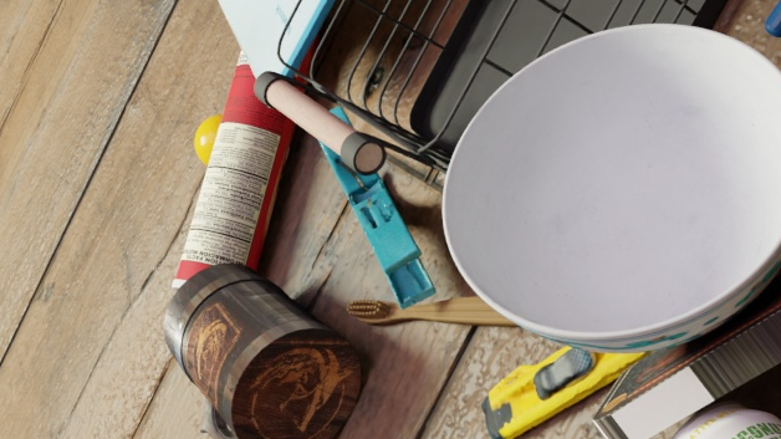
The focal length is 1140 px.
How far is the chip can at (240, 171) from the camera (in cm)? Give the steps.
Edges: (242, 55), (181, 284)
True size across the view ≈ 16.0 cm
Size in pixels = √((242 − 181)² + (284 − 55)²) = 237 px
Depth = focal length × true size / size in pixels = 1140 × 16.0 / 237 = 77.0 cm
